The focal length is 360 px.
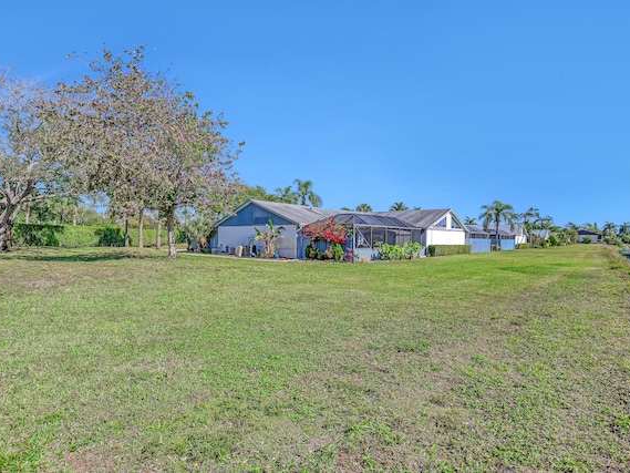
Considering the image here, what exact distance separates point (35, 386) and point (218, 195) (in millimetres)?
14411

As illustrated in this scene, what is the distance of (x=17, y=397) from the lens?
3.64 metres

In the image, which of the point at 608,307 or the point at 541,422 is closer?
the point at 541,422

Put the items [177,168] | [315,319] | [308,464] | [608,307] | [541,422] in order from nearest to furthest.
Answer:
1. [308,464]
2. [541,422]
3. [315,319]
4. [608,307]
5. [177,168]

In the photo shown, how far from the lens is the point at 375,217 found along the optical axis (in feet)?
87.2

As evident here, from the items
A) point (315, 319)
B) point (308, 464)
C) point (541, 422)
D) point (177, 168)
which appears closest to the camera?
point (308, 464)

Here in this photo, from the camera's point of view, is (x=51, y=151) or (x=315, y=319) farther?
(x=51, y=151)

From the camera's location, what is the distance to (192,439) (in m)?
2.93

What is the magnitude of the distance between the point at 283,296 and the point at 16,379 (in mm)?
5910

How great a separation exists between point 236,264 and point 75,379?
13.9 m

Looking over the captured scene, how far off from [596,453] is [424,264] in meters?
18.3

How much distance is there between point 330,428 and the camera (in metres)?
3.06

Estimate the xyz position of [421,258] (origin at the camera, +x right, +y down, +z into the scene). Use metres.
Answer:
(7.76, 1.62, 25.97)

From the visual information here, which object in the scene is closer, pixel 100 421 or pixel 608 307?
pixel 100 421

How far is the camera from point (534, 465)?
2.55m

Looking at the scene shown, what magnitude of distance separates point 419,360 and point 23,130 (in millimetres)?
22089

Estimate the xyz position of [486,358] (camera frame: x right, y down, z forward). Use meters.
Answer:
(2.32, 1.64, 4.79)

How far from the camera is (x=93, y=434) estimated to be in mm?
3005

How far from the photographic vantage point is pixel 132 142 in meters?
15.7

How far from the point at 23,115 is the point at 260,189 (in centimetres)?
3266

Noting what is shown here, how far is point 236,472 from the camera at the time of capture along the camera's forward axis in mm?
2529

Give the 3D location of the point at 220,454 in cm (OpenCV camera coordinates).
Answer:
(-70, 163, 272)

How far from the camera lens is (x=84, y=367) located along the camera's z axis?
4438mm
